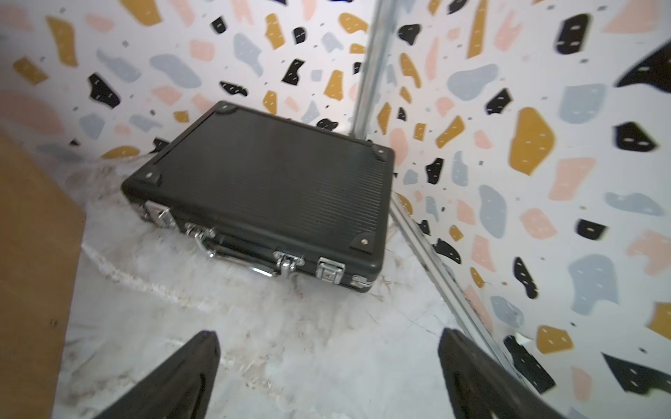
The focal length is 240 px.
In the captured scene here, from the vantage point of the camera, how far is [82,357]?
205 mm

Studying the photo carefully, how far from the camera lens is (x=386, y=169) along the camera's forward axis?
12.67 inches

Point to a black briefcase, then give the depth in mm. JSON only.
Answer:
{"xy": [265, 192], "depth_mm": 269}

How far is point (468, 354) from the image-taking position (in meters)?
0.081

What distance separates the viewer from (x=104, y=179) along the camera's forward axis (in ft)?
1.077

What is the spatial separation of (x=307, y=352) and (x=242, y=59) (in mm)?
386

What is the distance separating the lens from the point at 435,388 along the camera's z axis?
22.9cm

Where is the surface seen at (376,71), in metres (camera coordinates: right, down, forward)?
(0.083, -0.232, 0.425)

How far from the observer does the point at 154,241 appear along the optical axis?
0.284 meters

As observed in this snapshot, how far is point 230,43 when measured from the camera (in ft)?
1.130

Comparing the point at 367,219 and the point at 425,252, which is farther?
the point at 425,252

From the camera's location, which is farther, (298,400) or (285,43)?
(285,43)

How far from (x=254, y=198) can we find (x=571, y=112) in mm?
311

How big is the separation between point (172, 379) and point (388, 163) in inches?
12.18

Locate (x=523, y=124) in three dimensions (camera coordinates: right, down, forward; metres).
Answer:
(0.198, -0.081, 0.241)

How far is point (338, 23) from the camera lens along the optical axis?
37.5cm

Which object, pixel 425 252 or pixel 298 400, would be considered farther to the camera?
pixel 425 252

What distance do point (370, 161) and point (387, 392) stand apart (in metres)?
0.247
